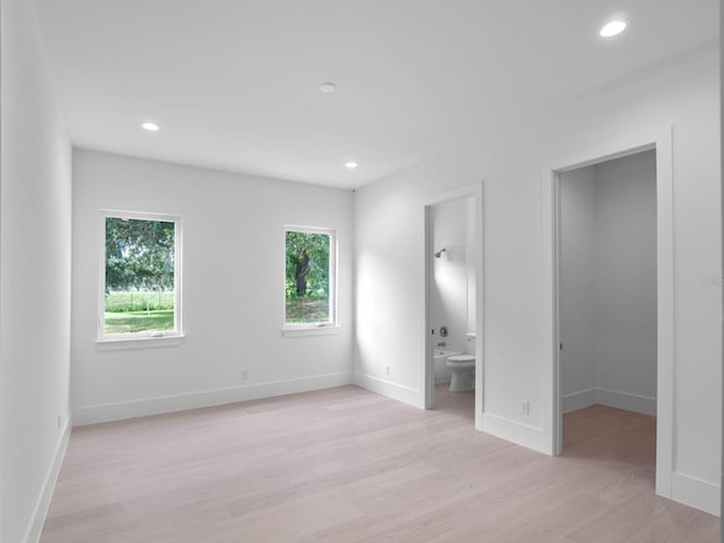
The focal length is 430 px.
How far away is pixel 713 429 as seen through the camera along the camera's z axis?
2.49 meters

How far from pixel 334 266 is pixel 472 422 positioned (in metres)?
2.77

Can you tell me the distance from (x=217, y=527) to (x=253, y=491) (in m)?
0.43

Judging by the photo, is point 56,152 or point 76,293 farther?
point 76,293

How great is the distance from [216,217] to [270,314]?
1.35 metres

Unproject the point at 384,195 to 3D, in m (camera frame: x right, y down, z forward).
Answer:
(0.29, -0.96, 5.42)

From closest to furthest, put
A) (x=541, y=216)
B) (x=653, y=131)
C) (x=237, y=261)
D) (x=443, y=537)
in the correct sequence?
(x=443, y=537) < (x=653, y=131) < (x=541, y=216) < (x=237, y=261)

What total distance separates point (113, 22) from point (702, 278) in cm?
364

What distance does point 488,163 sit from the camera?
3.97 metres

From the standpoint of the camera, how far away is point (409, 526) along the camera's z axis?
7.78 ft

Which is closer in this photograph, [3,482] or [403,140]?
[3,482]

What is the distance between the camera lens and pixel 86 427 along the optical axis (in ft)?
13.2

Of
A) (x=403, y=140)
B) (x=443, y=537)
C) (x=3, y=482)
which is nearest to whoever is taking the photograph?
(x=3, y=482)

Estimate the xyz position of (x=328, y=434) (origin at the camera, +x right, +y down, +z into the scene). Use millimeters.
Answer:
(-314, 1500, 3886)

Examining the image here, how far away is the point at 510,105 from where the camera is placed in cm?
339

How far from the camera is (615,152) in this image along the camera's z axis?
9.97 feet

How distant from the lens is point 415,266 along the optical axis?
16.1 feet

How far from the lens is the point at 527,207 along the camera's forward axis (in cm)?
360

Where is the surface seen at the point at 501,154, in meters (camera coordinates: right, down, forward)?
(1.24, -1.04, 3.84)

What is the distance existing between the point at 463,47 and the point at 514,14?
36cm

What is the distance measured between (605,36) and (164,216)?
4.27 metres

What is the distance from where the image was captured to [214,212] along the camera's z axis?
195 inches
